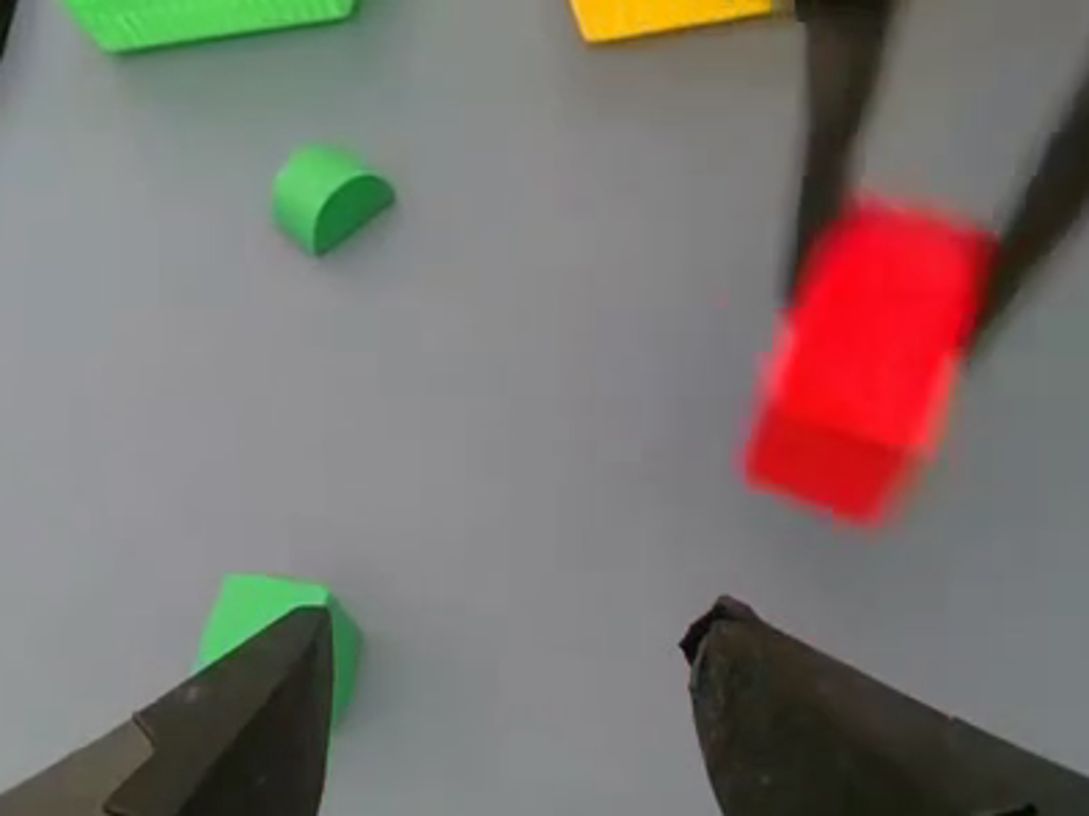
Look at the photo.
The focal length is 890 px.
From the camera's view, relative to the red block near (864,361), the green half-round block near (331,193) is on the left.
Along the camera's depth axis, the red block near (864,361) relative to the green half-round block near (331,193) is closer.
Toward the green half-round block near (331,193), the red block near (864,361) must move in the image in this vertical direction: up.
